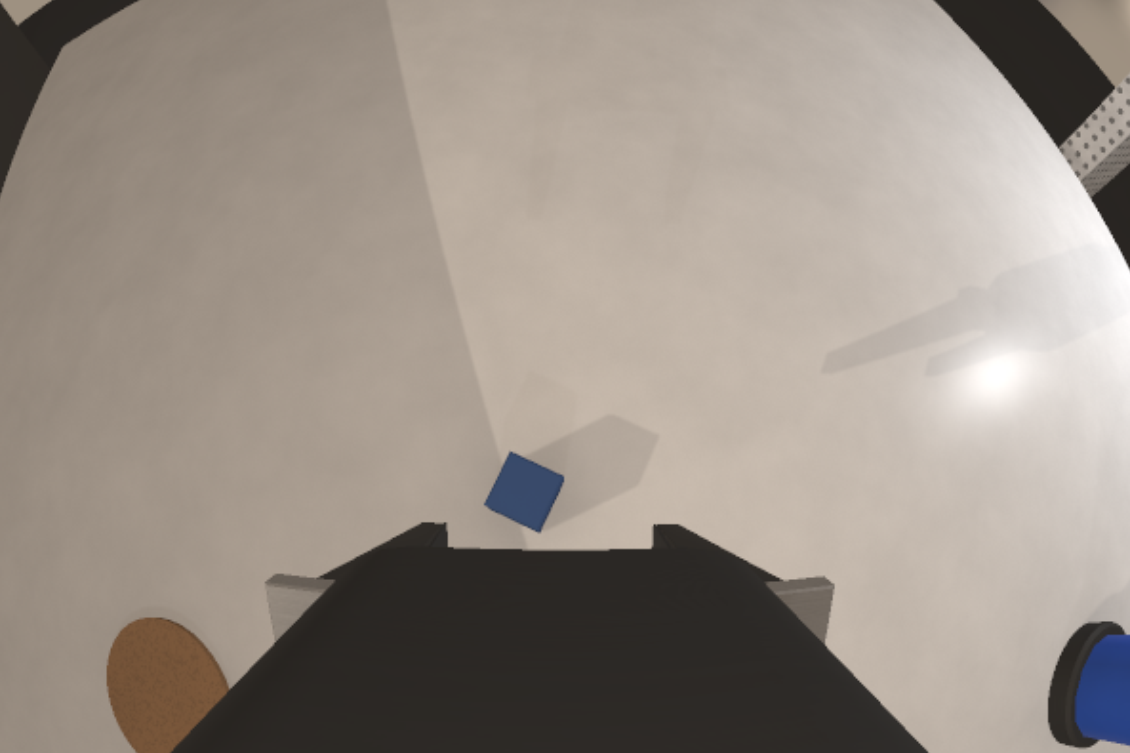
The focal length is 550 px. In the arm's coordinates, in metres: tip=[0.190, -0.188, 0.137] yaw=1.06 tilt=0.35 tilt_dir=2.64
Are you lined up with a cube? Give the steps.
Cube: pixel (524, 492)
Going straight down, the gripper lands at: (550, 545)
Offset right in the picture ≈ -0.011 m
Offset up in the picture ≈ 0.021 m
Picture right, in the arm's axes = (cos(yaw), sin(yaw)) = (cos(1.06), sin(1.06)) = (0.489, 0.872)
Picture up, in the arm's axes = (-sin(yaw), cos(yaw)) = (-0.872, 0.489)
Move = offset right × picture right + offset up × picture up = -0.011 × (0.489, 0.872) + 0.021 × (-0.872, 0.489) = (-0.024, 0.001) m
Goal = tip + move = (0.190, -0.188) + (-0.024, 0.001) = (0.166, -0.187) m
Length of the move = √((-0.024)² + 0.001²) = 0.024 m
Lined up (within 0.02 m)? 0.024 ≥ 0.02, so no
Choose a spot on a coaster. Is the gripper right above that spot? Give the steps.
Coaster: pixel (161, 685)
Going straight down, the gripper lands at: (550, 545)
Offset right in the picture ≈ -0.214 m
Offset up in the picture ≈ -0.098 m
Picture right, in the arm's axes = (cos(yaw), sin(yaw)) = (cos(1.06), sin(1.06)) = (0.489, 0.872)
Picture up, in the arm's axes = (-sin(yaw), cos(yaw)) = (-0.872, 0.489)
Move = offset right × picture right + offset up × picture up = -0.214 × (0.489, 0.872) + (-0.098) × (-0.872, 0.489) = (-0.019, -0.235) m
Goal = tip + move = (0.190, -0.188) + (-0.019, -0.235) = (0.171, -0.423) m
Length of the move = √((-0.019)² + (-0.235)²) = 0.236 m
Lined up (within 0.02 m)? 0.236 ≥ 0.02, so no
